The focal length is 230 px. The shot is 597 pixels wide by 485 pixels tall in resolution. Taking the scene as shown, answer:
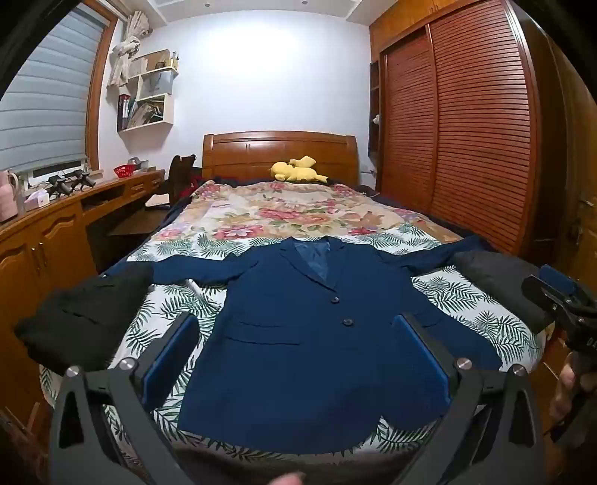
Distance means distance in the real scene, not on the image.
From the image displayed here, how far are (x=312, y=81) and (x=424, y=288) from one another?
216.6 cm

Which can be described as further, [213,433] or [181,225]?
[181,225]

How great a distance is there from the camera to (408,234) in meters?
0.870

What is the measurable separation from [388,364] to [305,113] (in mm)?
2209

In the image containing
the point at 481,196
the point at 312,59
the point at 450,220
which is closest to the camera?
the point at 481,196

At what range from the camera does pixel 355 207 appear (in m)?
1.345

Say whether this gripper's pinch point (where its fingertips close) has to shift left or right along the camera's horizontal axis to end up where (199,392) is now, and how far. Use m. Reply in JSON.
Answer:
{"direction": "left", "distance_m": 0.132}

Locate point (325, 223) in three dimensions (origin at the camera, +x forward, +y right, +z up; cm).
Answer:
(107.9, 13.7, 11.7)

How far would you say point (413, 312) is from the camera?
0.437 meters

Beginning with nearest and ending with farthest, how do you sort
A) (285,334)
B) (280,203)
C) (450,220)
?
(285,334) < (450,220) < (280,203)

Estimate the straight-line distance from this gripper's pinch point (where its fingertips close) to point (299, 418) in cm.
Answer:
20.5

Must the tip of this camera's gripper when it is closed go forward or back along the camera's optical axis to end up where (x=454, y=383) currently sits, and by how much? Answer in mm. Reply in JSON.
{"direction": "back", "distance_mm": 75}

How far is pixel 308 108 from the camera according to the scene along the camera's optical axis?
6.303ft

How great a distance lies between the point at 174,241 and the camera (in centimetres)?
81.2

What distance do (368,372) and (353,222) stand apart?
2.806ft

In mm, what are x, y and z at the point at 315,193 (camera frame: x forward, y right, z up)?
(1699, 137, 416)

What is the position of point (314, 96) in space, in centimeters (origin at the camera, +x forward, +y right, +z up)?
(188.0, 17.4, 148.7)

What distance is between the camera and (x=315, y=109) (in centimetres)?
193.5

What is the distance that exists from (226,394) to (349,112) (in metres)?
2.418

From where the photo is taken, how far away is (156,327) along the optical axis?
1.212 ft

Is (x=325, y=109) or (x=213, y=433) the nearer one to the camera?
(x=213, y=433)

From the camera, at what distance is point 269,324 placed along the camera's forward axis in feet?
1.309

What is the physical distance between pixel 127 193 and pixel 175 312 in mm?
1416

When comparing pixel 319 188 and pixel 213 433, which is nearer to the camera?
pixel 213 433

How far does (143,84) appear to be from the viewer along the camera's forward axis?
1.358m

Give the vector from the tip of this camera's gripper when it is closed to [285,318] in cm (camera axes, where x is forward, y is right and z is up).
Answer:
(29.3, -2.2, -9.8)

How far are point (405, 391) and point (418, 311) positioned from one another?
22.4cm
